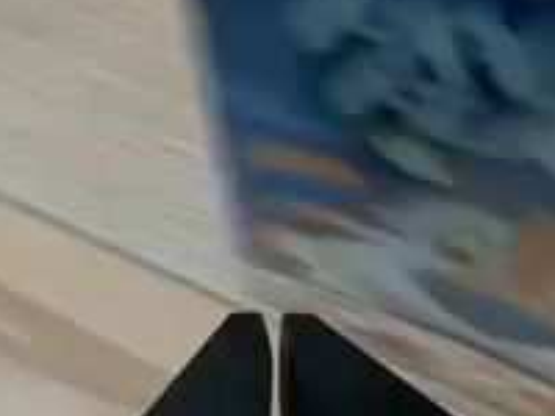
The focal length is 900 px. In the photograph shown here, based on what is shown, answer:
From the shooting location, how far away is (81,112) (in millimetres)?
169

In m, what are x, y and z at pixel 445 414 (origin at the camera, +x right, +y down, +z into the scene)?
(0.014, 0.018, 0.080)

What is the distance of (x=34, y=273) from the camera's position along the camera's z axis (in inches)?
12.24

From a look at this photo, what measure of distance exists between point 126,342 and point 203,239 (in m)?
0.15

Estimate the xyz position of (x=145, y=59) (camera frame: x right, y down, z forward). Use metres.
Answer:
(-0.025, -0.028, 0.172)

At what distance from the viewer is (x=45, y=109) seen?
0.556 ft

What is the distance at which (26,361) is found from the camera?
301mm

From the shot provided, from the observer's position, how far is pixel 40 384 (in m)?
0.30

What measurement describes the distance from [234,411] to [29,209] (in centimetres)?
9.8

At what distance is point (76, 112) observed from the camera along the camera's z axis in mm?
169

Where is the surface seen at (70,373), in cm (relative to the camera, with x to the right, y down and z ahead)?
(-6.9, 5.5, 29.9)

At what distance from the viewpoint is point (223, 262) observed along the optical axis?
0.521ft

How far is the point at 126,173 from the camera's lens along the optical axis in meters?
0.17

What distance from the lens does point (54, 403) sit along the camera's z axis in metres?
0.30
